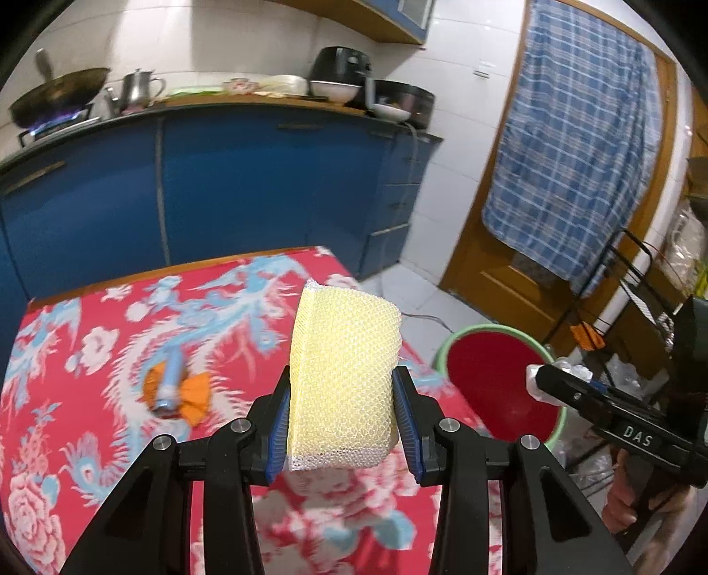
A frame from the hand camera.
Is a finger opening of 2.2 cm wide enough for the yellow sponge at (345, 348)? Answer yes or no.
no
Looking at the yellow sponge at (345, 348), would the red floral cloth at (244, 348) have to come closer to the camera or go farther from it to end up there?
closer
